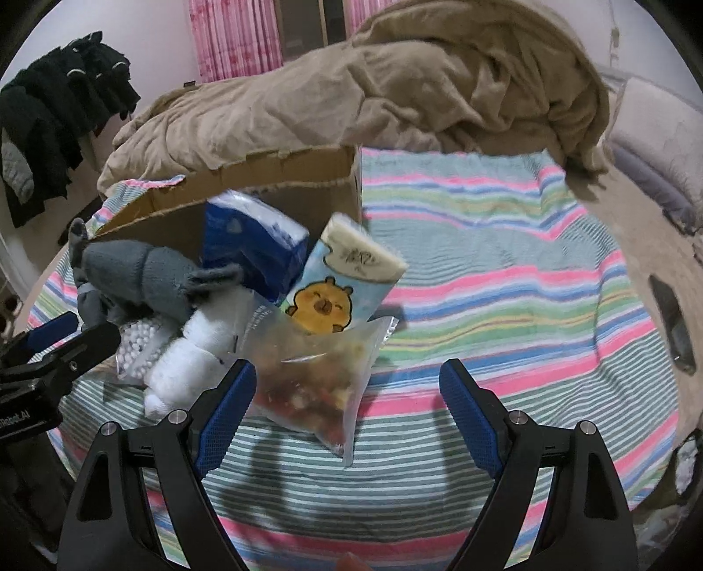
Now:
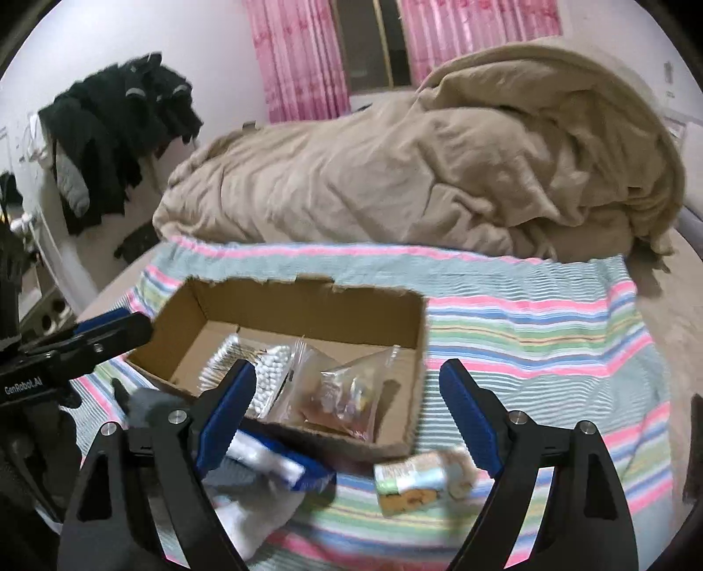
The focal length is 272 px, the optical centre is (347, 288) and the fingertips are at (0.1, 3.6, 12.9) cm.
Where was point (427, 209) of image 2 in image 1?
[359, 116]
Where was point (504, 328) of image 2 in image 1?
[439, 195]
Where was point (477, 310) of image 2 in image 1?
[411, 184]
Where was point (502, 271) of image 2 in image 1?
[432, 159]
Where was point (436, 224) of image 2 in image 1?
[368, 125]
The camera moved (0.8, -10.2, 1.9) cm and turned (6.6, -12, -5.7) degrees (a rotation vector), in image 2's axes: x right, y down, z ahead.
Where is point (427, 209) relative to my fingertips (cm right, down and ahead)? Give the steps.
Same point in image 1: (359, 116)
Lens distortion: too large to triangulate
Depth by eye: about 33.1 cm
Right of the camera: about 10.3 cm
Down from the camera: about -10.2 cm
From the fingertips = (right, down, depth) - fingertips = (10.3, -10.2, 33.1) - (0.1, 3.6, 12.9) = (10.2, -13.8, 20.2) cm
Between the fingers? no
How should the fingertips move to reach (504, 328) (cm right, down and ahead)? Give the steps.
Same point in image 1: (439, 195)
Lens distortion: too large to triangulate
Depth by eye: about 24.4 cm
Right of the camera: about 16.1 cm
Down from the camera: about 4.2 cm
From the fingertips = (right, down, depth) - fingertips = (16.1, 4.2, 24.4) - (0.1, 3.6, 12.9) = (16.0, 0.6, 11.5) cm
Between the fingers? no
